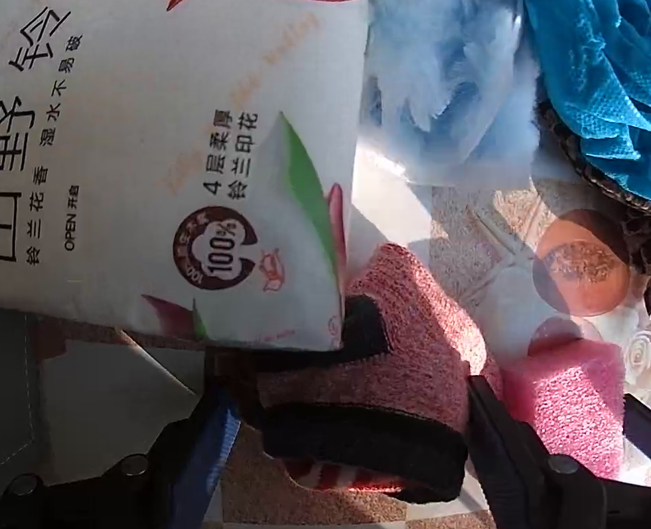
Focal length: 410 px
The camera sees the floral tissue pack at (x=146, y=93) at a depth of 54 millimetres.
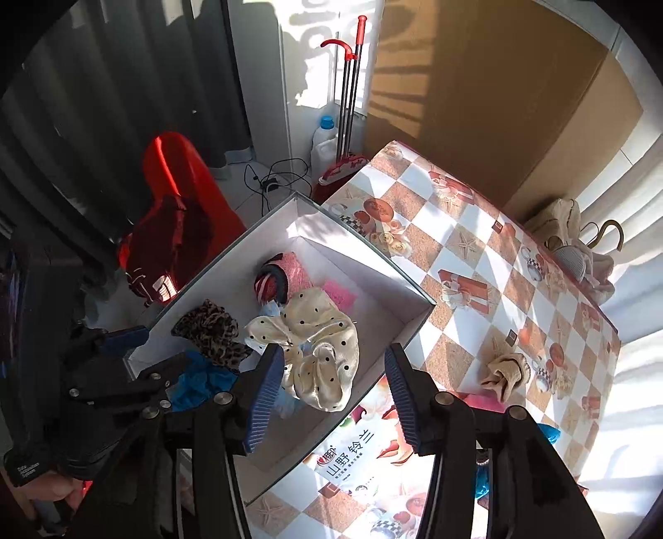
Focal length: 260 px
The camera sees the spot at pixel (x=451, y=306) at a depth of 345 millimetres.
